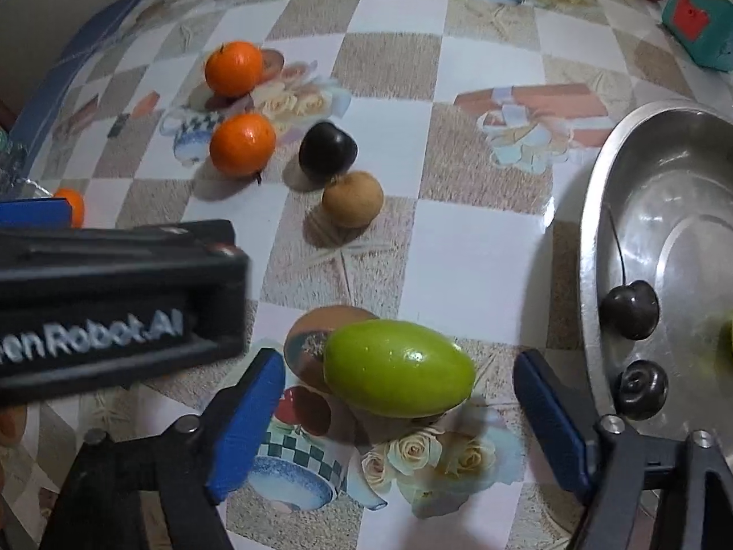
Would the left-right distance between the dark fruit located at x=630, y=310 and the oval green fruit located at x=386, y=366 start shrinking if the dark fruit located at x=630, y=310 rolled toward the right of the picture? no
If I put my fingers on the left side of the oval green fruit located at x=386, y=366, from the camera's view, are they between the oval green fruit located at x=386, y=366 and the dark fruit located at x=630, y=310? no
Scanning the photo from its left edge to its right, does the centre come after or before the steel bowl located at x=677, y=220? before
